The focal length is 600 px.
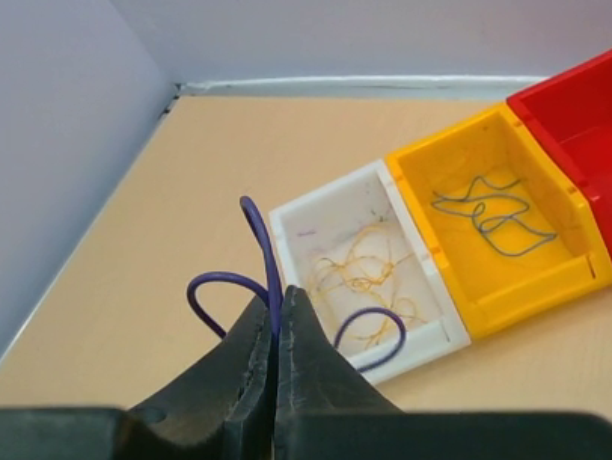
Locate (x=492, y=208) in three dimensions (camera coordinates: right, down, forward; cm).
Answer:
(17.3, -2.0, 55.4)

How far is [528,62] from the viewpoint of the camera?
62.0 cm

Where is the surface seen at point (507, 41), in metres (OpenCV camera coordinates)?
(0.207, -0.193, 0.609)

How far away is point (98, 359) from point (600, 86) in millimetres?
573

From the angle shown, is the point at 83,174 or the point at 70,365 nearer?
the point at 70,365

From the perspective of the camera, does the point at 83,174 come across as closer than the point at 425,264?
No

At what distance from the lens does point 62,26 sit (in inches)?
30.72

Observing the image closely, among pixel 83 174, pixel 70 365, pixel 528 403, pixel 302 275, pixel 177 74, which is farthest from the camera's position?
pixel 177 74

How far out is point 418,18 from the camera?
0.631m

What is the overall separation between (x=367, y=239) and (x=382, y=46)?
241 mm

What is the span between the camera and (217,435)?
6.0 centimetres

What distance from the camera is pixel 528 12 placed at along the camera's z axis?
0.570 meters

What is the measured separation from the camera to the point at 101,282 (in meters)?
0.727

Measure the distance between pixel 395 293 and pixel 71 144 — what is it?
0.520m

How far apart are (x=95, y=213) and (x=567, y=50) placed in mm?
648

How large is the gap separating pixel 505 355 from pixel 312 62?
449mm

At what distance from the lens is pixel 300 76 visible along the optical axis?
31.25 inches

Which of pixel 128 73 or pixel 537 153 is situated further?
pixel 128 73

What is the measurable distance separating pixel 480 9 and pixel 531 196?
0.198 m

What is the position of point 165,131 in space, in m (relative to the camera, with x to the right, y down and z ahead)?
(-0.204, -0.142, 0.863)

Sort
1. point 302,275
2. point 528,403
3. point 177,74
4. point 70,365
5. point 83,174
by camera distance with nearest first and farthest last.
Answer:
point 528,403
point 302,275
point 70,365
point 83,174
point 177,74

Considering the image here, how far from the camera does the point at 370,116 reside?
0.705m

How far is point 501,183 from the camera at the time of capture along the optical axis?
567 mm
